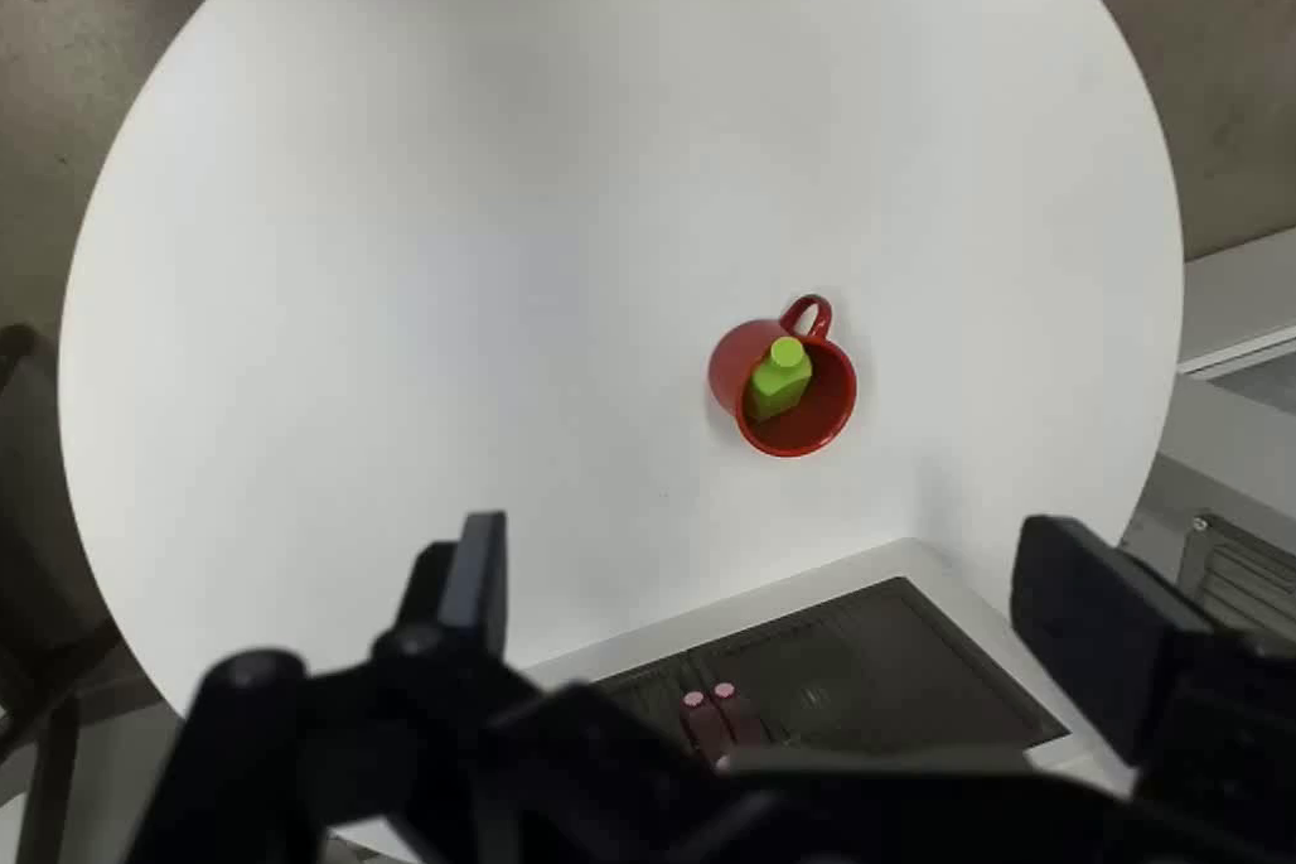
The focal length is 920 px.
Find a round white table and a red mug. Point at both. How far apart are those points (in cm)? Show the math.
Round white table: at (401, 308), depth ~ 65.0 cm
Red mug: at (831, 402), depth ~ 66.3 cm
Difference in the image plane ~ 31.3 cm
Depth difference = 66.3 - 65.0 = 1.3 cm
Straight-line distance = sqrt(difference in the image plane**2 + depth difference**2) = sqrt(31.3**2 + 1.3**2) = 31.3 cm
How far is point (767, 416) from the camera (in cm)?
67.8
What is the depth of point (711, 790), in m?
0.086
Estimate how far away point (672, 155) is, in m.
0.640
